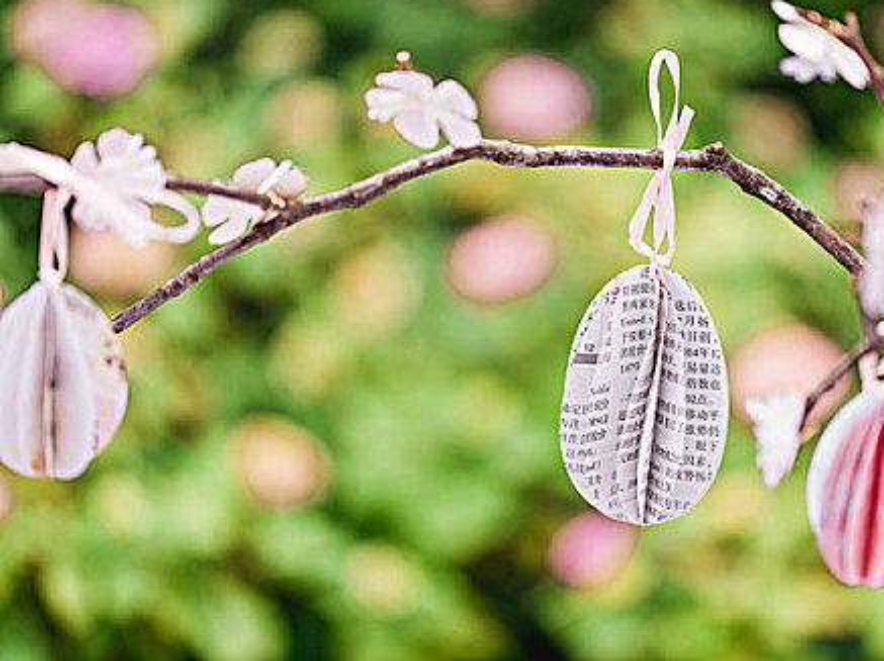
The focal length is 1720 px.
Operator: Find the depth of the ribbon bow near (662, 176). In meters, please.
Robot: 0.42
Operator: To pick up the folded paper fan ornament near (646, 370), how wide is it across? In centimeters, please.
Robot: 4
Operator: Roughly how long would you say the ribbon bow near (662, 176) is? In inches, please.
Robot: 2
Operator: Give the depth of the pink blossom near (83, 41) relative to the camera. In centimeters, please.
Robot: 97
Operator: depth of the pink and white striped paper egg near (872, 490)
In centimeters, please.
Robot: 42
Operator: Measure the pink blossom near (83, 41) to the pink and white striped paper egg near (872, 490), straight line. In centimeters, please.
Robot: 68
